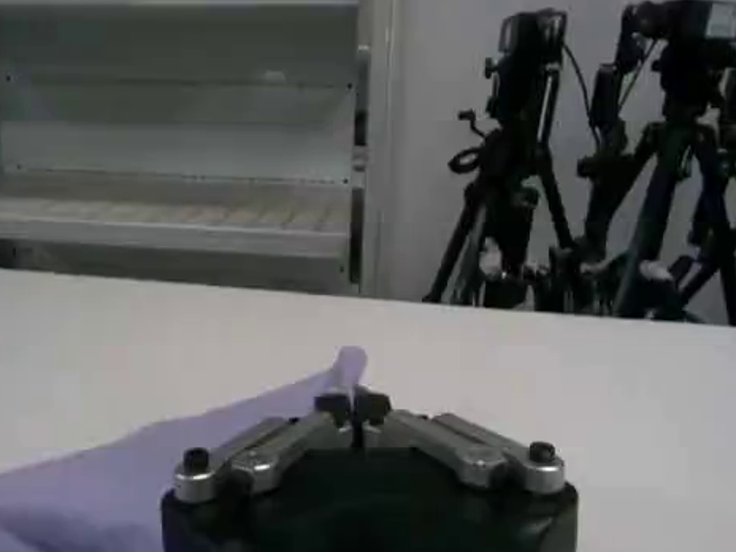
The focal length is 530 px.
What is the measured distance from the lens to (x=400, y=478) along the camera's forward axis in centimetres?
13.9

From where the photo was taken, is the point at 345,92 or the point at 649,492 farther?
the point at 345,92

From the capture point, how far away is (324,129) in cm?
113.1

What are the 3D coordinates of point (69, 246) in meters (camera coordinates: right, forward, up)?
(-0.731, 1.241, 0.072)

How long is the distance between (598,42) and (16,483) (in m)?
1.324

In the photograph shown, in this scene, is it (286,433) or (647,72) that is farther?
(647,72)

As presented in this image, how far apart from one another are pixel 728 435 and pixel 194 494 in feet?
0.963

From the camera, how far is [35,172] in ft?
3.976

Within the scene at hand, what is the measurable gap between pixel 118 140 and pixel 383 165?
0.610 m

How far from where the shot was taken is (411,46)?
1192 millimetres

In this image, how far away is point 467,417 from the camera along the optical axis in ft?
0.976

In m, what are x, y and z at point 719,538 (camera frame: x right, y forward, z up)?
(0.148, 0.225, -0.111)

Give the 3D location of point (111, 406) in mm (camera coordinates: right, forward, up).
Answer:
(-146, 288, -74)

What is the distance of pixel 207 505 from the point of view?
0.411 ft

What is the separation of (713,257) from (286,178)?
34.96 inches

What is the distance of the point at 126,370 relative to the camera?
1.065 feet

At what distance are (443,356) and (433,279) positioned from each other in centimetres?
92.7

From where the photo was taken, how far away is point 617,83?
2.723ft

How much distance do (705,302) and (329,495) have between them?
4.375 ft

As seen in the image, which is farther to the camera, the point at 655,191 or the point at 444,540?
the point at 655,191

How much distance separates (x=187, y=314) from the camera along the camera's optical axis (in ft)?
1.319

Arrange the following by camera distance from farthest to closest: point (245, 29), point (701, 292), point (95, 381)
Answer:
point (701, 292)
point (245, 29)
point (95, 381)

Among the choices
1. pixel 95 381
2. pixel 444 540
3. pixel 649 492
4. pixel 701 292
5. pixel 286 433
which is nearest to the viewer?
pixel 444 540
